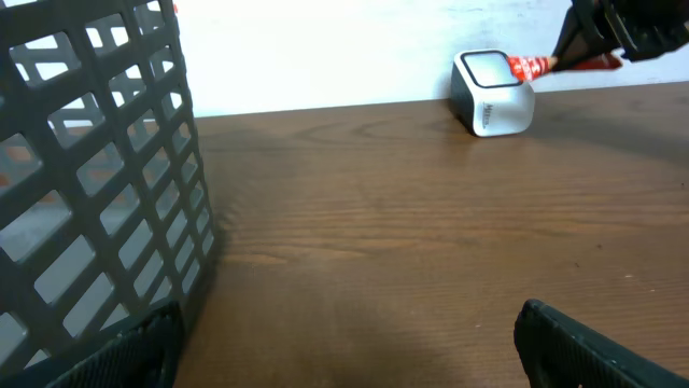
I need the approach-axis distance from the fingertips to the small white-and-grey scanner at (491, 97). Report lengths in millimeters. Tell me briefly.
Still 393 millimeters.

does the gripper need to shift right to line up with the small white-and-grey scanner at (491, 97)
yes

